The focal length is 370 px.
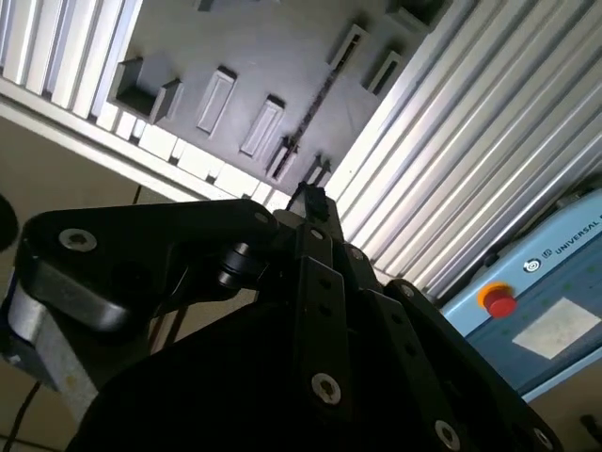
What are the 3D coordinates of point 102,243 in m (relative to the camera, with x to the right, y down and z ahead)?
(-0.040, 0.004, 0.075)

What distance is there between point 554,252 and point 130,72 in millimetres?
423

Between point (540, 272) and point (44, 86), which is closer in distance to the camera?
point (44, 86)

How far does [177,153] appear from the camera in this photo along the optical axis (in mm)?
358

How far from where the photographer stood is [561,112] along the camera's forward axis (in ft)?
1.11

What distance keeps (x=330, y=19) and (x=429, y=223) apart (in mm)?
224

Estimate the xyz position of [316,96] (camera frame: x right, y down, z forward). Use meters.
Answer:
(0.014, -0.112, 0.324)

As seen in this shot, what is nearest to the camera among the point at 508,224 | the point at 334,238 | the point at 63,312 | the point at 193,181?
the point at 63,312

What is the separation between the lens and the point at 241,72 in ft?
1.03

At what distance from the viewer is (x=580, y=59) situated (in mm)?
318

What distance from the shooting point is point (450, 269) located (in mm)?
428

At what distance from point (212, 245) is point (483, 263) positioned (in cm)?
40.5

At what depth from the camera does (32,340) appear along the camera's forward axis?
0.07 metres

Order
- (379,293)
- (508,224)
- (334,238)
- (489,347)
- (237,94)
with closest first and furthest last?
(379,293), (334,238), (237,94), (508,224), (489,347)

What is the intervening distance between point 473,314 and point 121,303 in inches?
16.47

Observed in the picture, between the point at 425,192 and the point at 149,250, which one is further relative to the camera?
the point at 425,192

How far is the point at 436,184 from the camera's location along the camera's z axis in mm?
377

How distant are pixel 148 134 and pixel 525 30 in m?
0.34

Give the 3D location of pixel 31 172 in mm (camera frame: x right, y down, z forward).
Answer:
(-267, -52, 367)

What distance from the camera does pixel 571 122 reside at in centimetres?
34.5

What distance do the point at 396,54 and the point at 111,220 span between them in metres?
0.27

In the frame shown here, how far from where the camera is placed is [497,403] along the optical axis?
8.1 cm

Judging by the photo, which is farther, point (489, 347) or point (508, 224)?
point (489, 347)
